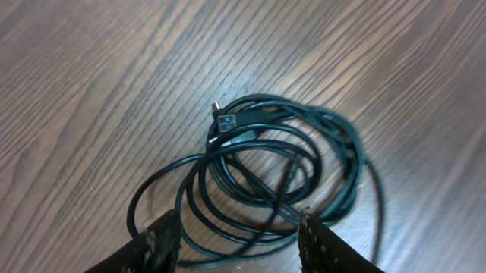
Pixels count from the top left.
Side offset from my fingertips to the coil at 281,174?
=> right: 3.3cm
Side offset from my fingertips to the plug at 222,119?
=> left: 1.6cm
Along the approach direction, how far must the gripper still advance to reach the coil at 281,174?
=> roughly 10.9cm
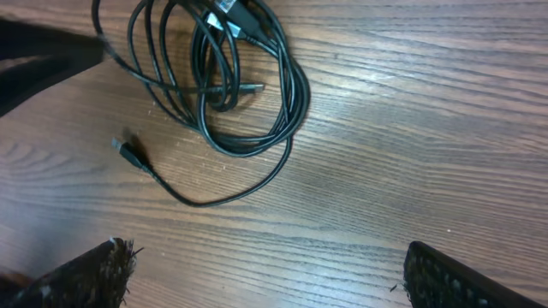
Side offset from my fingertips to the loose plug at 127,152?
=> left: 15.2cm
Side offset from my fingertips to the coil at 249,85?
=> left: 2.0cm
Along the approach direction, how far must the gripper still advance to reach the loose plug at 127,152?
=> roughly 18.9cm
